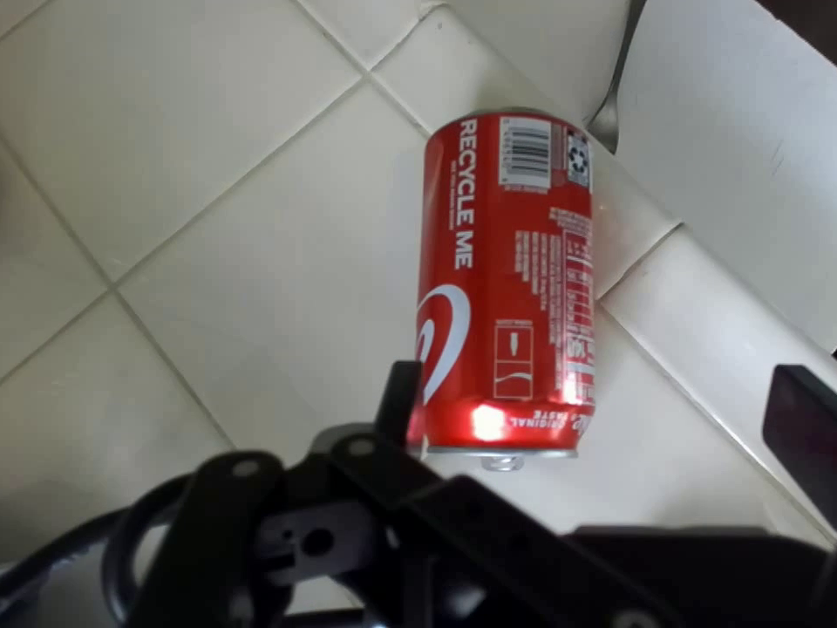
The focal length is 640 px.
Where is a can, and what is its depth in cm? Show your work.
Position in the image: (504, 279)
Opposite edges: (418, 283), (593, 295)
Span in the image = sqrt((593 - 418)**2 + (295 - 283)**2) = 175 px
Real span ~ 6.2 cm
Depth = focal length * real span / span in the image = 640 * 6.2 / 175 = 22.7 cm
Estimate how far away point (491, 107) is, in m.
0.295
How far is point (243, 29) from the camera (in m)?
0.319
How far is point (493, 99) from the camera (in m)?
0.295
